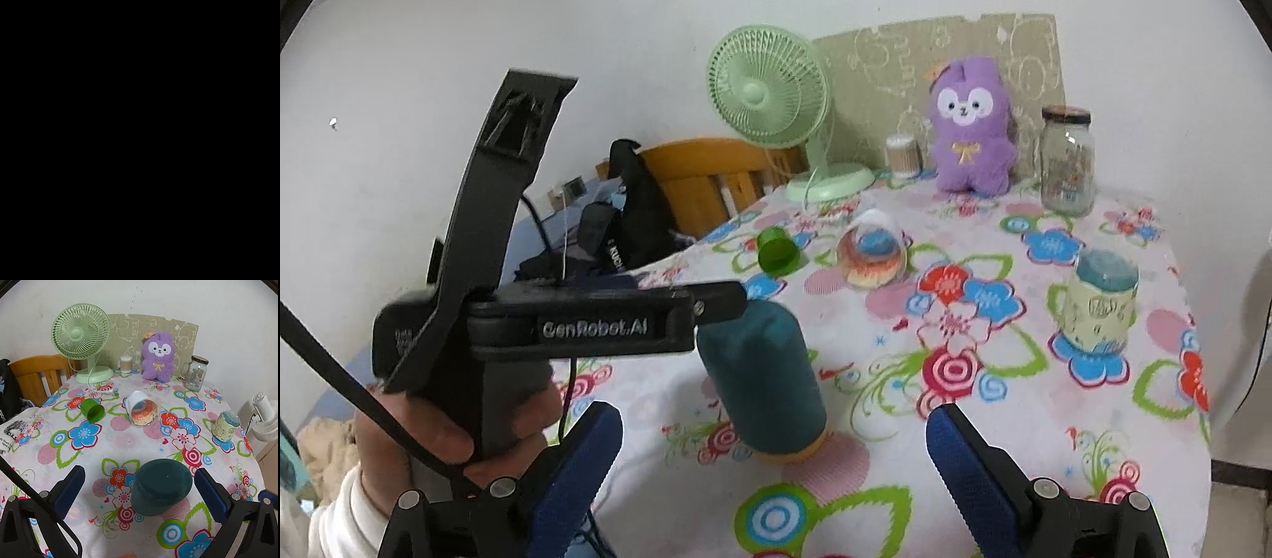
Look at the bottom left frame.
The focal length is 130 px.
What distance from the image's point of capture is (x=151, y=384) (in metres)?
0.512

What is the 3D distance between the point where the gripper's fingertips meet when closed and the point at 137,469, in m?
0.126

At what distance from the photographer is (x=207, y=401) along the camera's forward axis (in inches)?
18.32

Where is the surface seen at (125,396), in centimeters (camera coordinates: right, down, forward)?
(-4.7, -7.7, 43.5)

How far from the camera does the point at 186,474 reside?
5.05 inches

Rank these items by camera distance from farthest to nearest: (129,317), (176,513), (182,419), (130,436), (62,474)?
(129,317)
(182,419)
(130,436)
(62,474)
(176,513)

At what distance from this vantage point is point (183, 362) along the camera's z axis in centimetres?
57.4

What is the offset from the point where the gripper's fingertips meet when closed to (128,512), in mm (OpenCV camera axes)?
(-17, 109, 49)

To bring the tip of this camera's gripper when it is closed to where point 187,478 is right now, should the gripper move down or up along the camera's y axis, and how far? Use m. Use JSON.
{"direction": "down", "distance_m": 0.019}

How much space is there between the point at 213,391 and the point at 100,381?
511mm

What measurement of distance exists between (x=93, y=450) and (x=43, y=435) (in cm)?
15.9

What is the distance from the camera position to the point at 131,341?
1.751ft

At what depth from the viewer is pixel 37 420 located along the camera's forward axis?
12.61 inches

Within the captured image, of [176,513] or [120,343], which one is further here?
[120,343]

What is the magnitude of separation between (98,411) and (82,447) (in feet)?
0.371

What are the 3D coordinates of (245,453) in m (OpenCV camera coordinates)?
(0.312, 0.093, 0.281)

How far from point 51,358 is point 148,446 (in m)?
0.680

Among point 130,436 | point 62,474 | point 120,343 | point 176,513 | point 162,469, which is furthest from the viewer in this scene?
point 120,343

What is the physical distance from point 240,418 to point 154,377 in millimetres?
707

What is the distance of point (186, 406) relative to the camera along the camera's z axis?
1.380 feet

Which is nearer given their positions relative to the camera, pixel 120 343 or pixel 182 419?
pixel 182 419

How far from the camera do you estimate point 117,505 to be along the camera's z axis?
185mm

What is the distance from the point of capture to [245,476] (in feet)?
0.737

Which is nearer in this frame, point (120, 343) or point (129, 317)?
point (129, 317)

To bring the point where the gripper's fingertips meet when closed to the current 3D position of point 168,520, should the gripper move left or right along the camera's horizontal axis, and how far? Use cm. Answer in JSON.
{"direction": "right", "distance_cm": 5.0}

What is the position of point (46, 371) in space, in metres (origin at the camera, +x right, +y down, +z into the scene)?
(-0.539, -0.292, 0.596)

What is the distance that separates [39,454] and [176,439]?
33.7 centimetres
